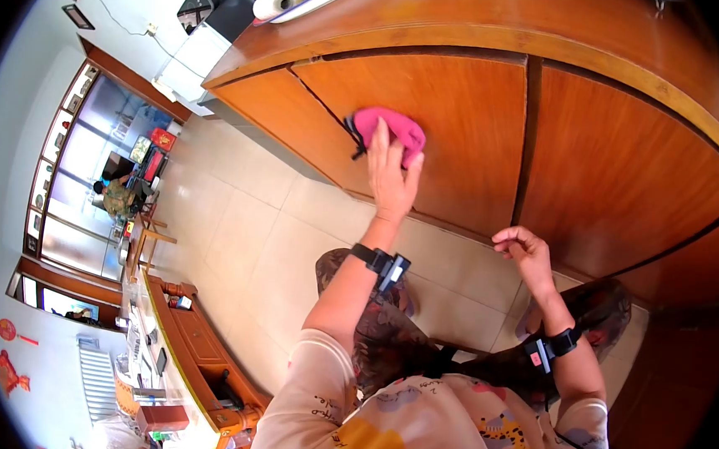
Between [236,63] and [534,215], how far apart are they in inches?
28.80

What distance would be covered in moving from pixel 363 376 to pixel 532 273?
15.16 inches

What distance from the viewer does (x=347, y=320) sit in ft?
1.23

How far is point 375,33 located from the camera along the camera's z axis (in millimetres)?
195

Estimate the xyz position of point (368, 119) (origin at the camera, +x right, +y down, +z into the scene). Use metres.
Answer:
(0.013, -0.154, 0.357)

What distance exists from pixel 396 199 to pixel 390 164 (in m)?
0.05

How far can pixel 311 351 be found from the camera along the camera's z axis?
300 millimetres

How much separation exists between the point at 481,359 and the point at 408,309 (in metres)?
0.43

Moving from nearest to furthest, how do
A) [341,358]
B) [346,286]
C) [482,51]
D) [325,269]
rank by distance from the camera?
[482,51]
[341,358]
[346,286]
[325,269]

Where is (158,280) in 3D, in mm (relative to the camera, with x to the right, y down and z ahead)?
(-1355, 380, 1304)

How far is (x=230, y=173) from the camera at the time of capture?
71.08 inches

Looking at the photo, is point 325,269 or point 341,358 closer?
point 341,358

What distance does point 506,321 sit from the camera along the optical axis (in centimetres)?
70.9

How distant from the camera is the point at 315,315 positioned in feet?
1.22

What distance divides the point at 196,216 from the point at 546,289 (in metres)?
2.39

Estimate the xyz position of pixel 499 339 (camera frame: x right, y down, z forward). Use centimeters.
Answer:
(46.6, 38.3, 70.0)

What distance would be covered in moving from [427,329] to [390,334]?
1.277ft

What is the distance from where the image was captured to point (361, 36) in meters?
0.21

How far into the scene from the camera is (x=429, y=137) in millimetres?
367

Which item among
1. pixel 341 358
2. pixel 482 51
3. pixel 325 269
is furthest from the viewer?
pixel 325 269

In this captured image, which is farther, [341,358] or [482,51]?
[341,358]

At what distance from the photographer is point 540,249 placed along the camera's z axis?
0.990ft
